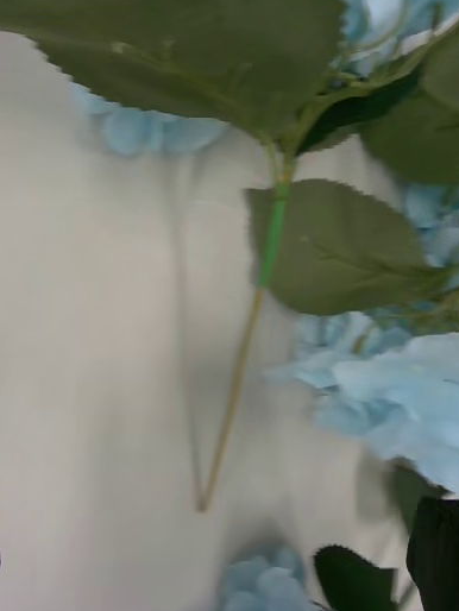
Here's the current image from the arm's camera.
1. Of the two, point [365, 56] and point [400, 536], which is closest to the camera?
point [365, 56]
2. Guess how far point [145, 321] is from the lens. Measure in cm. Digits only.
22.9
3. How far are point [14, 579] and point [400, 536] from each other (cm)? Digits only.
25.8
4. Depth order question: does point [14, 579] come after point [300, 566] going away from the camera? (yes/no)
No
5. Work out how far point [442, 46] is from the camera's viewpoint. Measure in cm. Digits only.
23.2
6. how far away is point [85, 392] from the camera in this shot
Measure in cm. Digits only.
22.1
